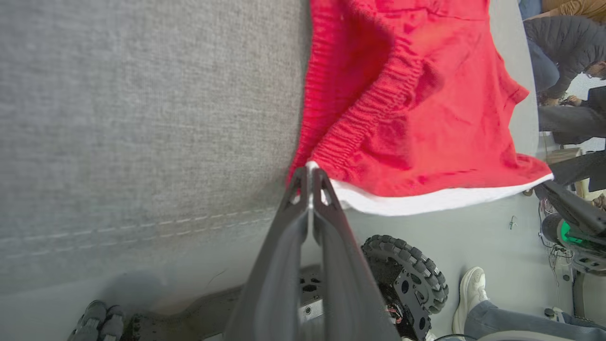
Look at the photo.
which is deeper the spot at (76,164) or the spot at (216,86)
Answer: The spot at (216,86)
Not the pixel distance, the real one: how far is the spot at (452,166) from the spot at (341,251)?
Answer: About 6.7 inches
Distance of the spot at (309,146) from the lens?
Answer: About 4.7 inches
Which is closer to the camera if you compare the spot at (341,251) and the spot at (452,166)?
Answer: The spot at (341,251)
